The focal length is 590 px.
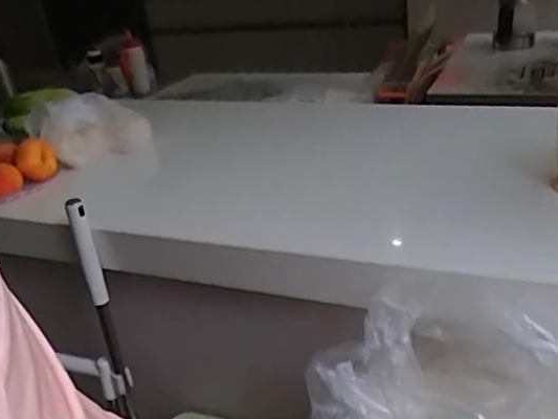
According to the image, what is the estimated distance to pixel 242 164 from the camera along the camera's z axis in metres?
1.518

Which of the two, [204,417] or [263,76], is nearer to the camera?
[204,417]

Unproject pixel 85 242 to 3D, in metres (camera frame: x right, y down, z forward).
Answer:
(-0.264, 0.045, 0.815)

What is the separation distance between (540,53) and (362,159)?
698 millimetres

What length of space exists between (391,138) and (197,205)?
1.784ft

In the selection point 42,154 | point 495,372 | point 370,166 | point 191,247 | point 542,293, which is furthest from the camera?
point 370,166

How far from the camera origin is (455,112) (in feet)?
3.477

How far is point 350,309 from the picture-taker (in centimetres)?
70.0

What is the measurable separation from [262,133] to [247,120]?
0.047 meters

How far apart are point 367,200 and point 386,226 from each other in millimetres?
81

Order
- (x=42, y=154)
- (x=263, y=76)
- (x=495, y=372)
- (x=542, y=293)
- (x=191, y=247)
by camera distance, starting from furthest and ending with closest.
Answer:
(x=263, y=76) > (x=42, y=154) > (x=191, y=247) > (x=495, y=372) > (x=542, y=293)

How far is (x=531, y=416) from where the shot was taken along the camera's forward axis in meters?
0.622

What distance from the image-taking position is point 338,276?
682 millimetres

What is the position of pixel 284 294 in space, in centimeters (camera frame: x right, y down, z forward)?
(0.7, 10.7, 73.9)

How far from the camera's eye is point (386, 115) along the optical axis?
117.3 centimetres

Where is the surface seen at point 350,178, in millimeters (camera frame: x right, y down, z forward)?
(165, -71, 1348)

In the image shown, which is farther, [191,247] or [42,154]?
[42,154]

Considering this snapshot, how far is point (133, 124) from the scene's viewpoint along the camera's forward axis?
0.997m

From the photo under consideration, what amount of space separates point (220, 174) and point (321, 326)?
2.656ft

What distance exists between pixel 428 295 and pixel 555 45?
125.5cm

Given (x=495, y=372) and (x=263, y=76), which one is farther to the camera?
(x=263, y=76)

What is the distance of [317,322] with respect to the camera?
0.756m

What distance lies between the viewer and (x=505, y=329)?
58.3 centimetres
